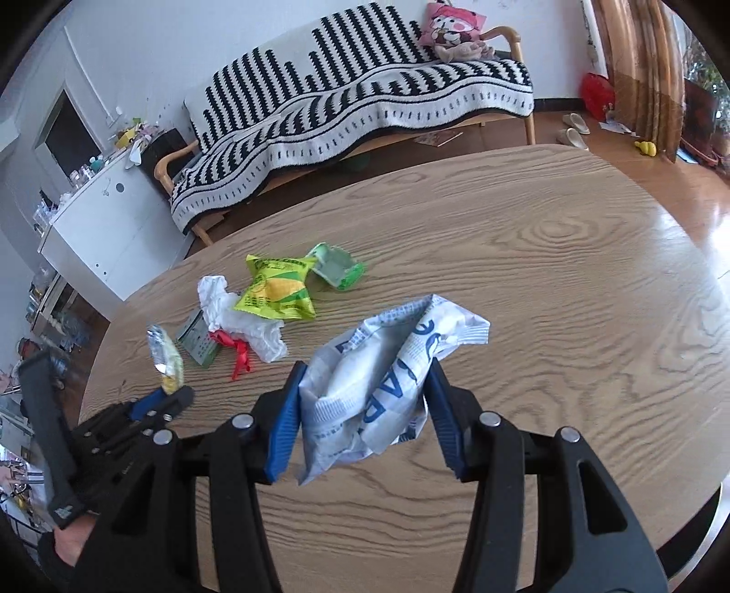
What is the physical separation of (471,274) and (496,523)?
0.229 m

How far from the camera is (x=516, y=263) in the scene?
0.771ft

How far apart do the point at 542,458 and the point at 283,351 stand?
0.242m

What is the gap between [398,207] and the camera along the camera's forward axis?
345 millimetres

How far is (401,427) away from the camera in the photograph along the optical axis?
0.099 metres

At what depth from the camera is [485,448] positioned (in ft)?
0.222

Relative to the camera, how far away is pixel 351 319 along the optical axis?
0.264 m

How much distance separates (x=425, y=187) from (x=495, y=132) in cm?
143.1

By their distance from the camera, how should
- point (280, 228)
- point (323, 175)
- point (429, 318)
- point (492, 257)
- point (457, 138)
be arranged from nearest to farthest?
1. point (429, 318)
2. point (492, 257)
3. point (280, 228)
4. point (457, 138)
5. point (323, 175)

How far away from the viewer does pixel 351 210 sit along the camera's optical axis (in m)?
0.376

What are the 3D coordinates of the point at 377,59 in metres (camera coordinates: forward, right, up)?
(1.011, 0.053, 1.190)

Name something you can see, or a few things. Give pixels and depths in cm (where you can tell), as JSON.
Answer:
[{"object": "crumpled white-and-blue bag", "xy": [388, 387], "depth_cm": 9.9}, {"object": "small green packet", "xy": [338, 267], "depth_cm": 27.8}, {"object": "white cabinet", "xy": [105, 219]}]

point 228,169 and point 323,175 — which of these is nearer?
point 228,169

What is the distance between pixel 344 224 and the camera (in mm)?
361

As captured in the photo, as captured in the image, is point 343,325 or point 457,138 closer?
point 343,325

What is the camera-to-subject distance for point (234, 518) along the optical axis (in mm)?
42

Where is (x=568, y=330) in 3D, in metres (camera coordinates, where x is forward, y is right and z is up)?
(0.180, 0.161, -0.026)

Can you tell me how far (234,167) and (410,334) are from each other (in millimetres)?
1118
